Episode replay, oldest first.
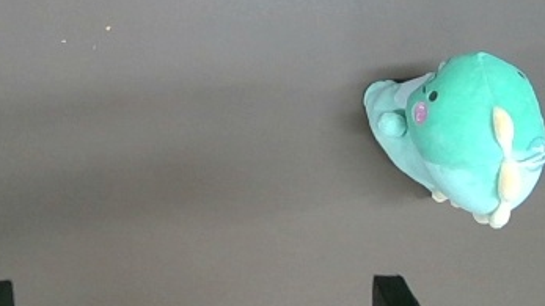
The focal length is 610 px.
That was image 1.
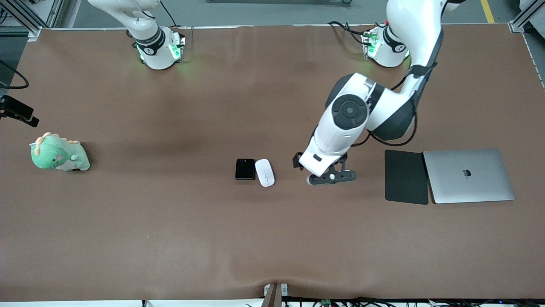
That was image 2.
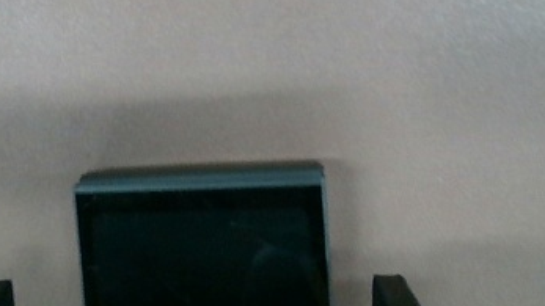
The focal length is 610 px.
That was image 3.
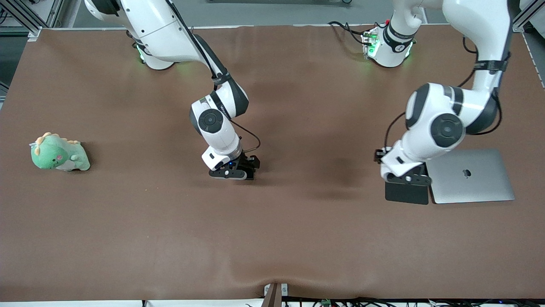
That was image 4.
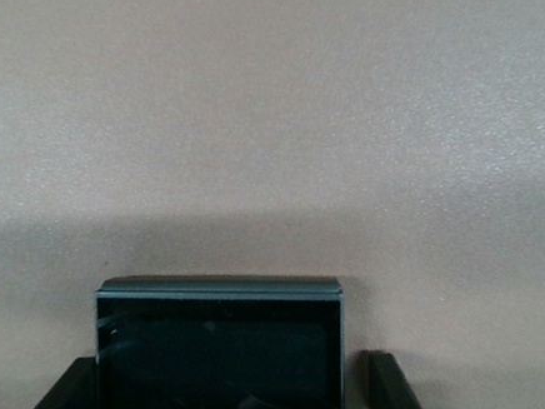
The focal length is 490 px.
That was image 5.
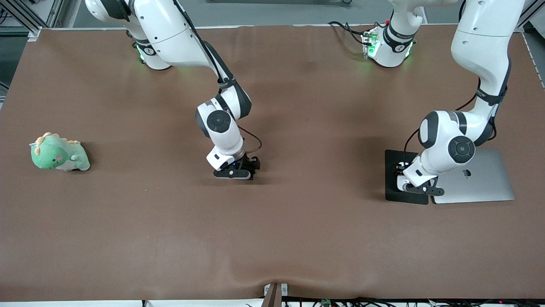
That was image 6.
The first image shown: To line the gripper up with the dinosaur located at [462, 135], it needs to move 174 mm right.
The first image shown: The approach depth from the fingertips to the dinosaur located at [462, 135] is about 263 mm.
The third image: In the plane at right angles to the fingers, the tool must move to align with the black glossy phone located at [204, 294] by 3 mm right and 4 mm down.
